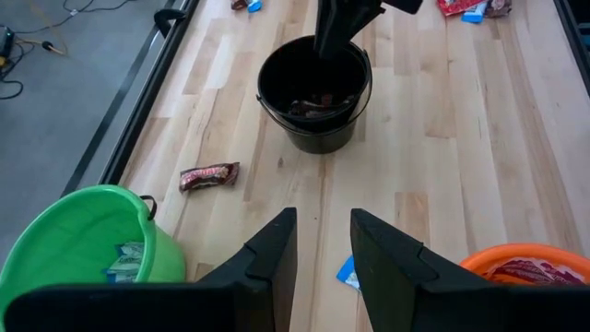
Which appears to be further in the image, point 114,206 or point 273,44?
point 273,44

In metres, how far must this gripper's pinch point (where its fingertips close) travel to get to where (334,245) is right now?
0.302

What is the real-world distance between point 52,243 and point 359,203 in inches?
15.01

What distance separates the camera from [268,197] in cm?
44.6

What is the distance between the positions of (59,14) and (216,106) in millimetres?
2863

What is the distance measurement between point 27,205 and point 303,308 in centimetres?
190.4

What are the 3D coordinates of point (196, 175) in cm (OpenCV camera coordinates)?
(-15.4, 1.0, 45.7)

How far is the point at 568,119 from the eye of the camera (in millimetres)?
424

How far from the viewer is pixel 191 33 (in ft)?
2.159

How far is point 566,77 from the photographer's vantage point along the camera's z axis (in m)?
0.455

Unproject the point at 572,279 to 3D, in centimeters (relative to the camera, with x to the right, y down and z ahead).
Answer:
(22.4, 9.0, 24.1)

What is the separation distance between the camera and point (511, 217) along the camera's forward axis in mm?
377

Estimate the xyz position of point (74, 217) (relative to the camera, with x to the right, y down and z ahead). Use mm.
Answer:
(-267, 58, 353)

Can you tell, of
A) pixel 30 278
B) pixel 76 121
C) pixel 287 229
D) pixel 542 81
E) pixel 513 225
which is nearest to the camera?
pixel 287 229

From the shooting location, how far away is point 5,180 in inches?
66.80

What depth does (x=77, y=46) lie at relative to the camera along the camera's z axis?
219.2 cm

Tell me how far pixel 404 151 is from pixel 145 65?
2.026 meters

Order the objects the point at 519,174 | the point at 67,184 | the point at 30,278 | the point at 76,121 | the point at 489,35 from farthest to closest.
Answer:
1. the point at 76,121
2. the point at 67,184
3. the point at 489,35
4. the point at 519,174
5. the point at 30,278

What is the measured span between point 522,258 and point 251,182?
0.342 metres

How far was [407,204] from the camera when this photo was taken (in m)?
0.406

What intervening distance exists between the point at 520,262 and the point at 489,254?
0.101 ft

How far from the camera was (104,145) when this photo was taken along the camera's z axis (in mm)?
1696

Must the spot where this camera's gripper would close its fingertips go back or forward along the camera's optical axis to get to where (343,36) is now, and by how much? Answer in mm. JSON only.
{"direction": "forward", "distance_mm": 205}

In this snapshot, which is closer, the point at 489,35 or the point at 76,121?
the point at 489,35

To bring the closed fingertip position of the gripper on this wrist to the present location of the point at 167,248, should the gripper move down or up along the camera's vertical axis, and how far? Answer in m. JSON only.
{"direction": "down", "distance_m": 0.075}

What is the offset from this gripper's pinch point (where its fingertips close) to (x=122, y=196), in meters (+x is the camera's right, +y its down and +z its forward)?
(-0.206, 0.012, 0.221)

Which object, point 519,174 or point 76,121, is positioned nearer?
point 519,174
